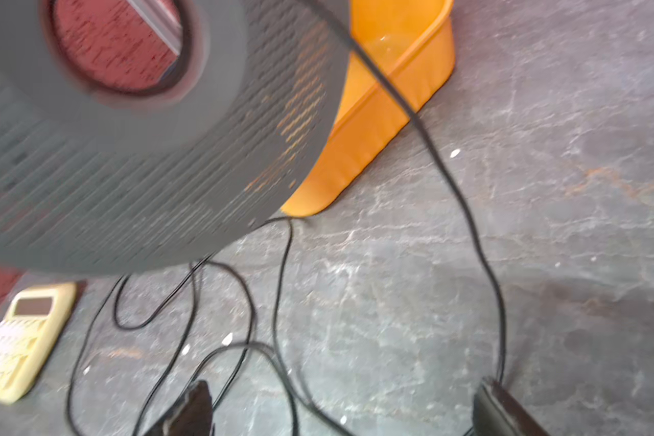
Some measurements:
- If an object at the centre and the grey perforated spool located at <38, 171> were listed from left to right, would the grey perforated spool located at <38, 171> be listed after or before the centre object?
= before
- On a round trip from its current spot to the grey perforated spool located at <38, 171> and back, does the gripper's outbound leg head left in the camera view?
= yes
